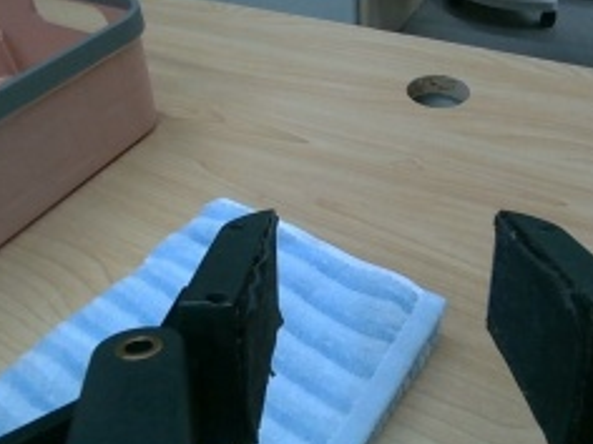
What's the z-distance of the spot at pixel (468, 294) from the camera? 10.9 inches
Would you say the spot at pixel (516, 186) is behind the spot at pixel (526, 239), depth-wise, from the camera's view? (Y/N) Y
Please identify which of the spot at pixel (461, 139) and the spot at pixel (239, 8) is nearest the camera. The spot at pixel (461, 139)
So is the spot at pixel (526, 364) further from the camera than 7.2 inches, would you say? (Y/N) N
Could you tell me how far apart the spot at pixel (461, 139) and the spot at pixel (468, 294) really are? 5.5 inches
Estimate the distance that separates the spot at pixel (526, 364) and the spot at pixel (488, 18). 76.0 inches
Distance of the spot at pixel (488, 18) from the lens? 69.9 inches
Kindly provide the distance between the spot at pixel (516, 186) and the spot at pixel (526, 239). 10.6 inches
